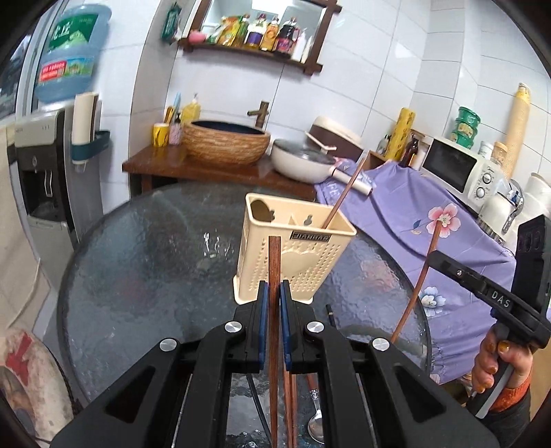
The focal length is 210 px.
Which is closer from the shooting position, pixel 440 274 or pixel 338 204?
pixel 338 204

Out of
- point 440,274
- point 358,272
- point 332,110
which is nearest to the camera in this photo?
point 358,272

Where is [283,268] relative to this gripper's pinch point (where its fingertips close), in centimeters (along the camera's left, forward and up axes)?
(-1.2, 14.8, -1.4)

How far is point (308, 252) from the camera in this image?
0.875 feet

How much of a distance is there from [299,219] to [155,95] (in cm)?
95.8

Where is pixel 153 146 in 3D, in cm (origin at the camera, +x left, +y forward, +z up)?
(59.0, 84.5, 41.6)

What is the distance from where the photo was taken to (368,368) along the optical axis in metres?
0.056

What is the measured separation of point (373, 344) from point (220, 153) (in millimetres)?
781

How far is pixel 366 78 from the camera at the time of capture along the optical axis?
0.943m

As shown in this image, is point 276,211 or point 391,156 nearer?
point 276,211

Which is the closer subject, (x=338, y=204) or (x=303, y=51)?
(x=338, y=204)

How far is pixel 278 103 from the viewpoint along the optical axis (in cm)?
100.9

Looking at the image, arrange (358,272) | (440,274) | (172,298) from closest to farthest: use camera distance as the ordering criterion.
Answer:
(172,298) < (358,272) < (440,274)

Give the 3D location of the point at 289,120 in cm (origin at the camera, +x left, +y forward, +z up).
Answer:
(-8.2, 107.4, 63.0)

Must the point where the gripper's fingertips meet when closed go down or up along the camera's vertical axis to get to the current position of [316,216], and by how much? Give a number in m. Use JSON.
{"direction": "up", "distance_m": 0.058}

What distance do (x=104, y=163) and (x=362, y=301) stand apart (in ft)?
3.440

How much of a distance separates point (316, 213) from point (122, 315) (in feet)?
1.084

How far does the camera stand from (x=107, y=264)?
28.3 centimetres

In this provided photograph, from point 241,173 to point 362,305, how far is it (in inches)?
24.19

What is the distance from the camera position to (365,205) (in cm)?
81.7

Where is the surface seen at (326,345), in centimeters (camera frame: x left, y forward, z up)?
(-1.8, 6.4, -3.9)

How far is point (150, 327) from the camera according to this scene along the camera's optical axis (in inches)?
9.14

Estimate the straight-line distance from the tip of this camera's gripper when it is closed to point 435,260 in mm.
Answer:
163

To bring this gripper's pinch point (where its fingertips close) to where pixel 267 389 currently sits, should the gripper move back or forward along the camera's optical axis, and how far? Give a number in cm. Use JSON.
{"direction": "forward", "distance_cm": 8.1}

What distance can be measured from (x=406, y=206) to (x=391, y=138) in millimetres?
529

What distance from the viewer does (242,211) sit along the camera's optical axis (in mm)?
554

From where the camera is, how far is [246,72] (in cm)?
87.9
